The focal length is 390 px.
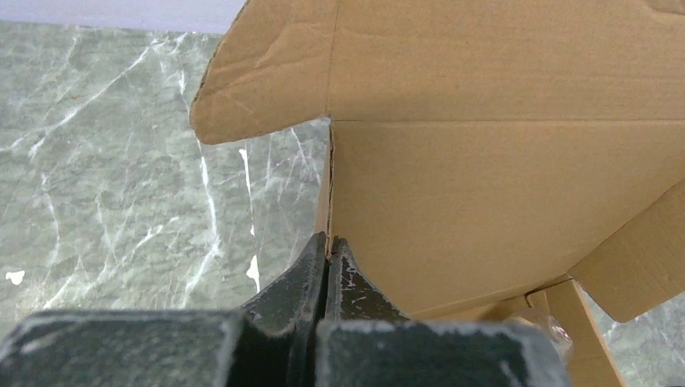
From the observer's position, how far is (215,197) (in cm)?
36.8

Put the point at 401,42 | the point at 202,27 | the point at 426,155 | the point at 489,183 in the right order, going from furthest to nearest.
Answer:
the point at 202,27
the point at 489,183
the point at 426,155
the point at 401,42

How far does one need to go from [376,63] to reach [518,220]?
15.8 centimetres

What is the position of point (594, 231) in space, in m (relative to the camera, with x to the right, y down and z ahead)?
(0.184, 0.028, 0.279)

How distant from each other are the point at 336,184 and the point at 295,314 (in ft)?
0.288

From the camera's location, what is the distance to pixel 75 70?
39.2cm

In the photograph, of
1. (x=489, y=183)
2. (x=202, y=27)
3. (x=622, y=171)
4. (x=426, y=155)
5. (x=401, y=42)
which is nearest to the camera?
(x=401, y=42)

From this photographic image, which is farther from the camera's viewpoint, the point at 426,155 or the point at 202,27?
the point at 202,27

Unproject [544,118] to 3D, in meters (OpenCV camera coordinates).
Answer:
(0.089, -0.033, 0.169)

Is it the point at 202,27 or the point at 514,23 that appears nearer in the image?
the point at 514,23

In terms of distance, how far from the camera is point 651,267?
0.276m

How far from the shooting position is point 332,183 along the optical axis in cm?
15.7

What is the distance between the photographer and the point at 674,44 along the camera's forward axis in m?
0.156

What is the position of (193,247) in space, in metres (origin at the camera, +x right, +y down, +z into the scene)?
(-0.130, 0.047, 0.342)

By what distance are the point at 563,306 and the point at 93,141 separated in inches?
17.79

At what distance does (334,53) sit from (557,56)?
0.088 m

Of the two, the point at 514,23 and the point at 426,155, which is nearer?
the point at 514,23

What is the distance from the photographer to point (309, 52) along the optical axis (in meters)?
0.116

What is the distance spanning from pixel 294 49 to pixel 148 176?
29.9 centimetres

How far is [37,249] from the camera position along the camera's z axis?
0.312 meters

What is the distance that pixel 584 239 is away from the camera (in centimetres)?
28.7

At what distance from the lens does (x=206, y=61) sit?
1.430ft

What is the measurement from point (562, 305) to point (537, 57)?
0.277 meters
